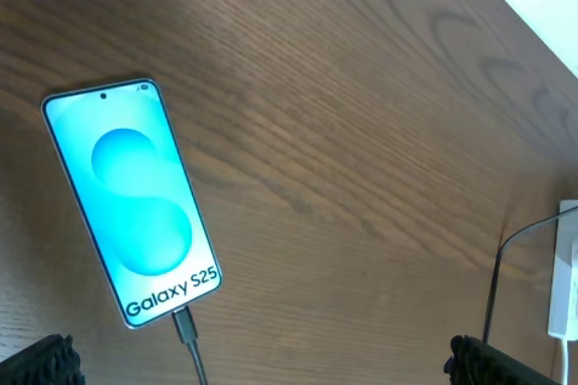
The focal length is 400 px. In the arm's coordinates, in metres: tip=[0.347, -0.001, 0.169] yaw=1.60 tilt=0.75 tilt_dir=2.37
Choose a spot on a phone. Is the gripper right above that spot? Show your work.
Phone: at (106, 120)
Going straight down, the gripper lands at: (108, 282)
Error right in the picture ≈ -0.005 m
Error up in the picture ≈ 0.096 m
Picture right, in the arm's axes = (cos(yaw), sin(yaw)) = (cos(1.60), sin(1.60)) = (-0.029, 1.000)
Picture up, in the arm's axes = (-sin(yaw), cos(yaw)) = (-1.000, -0.029)
Move = error right × picture right + error up × picture up = -0.005 × (-0.029, 1.000) + 0.096 × (-1.000, -0.029) = (-0.096, -0.008) m
Goal = tip + move = (0.347, -0.001) + (-0.096, -0.008) = (0.251, -0.009) m
Length of the move = √((-0.096)² + (-0.008)²) = 0.096 m
Lined up (within 0.02 m)? 0.096 ≥ 0.02, so no
